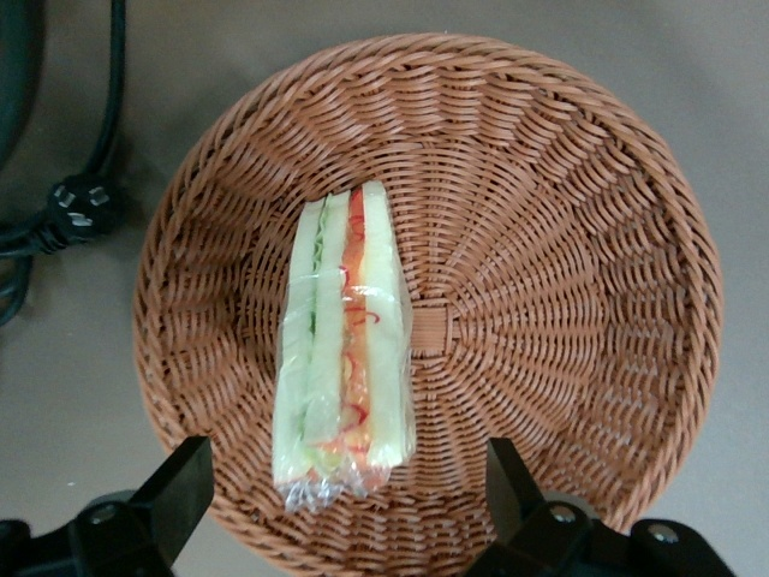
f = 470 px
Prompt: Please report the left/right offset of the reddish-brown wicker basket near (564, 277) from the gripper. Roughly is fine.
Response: About 11 cm right.

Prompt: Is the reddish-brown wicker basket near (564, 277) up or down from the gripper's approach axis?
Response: Move up.

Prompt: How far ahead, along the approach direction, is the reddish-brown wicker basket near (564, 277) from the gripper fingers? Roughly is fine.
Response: About 11 cm.

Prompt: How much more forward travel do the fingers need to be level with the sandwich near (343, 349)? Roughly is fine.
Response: I'd say 3 cm.

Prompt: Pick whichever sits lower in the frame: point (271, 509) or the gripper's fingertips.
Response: In the frame, point (271, 509) appears lower than the gripper's fingertips.

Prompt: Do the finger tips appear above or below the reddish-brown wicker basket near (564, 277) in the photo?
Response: The finger tips appear below the reddish-brown wicker basket near (564, 277) in the photo.

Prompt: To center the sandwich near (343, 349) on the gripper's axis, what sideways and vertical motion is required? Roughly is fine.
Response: Go 1 cm left and 3 cm up.

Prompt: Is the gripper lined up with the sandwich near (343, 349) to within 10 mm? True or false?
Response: False

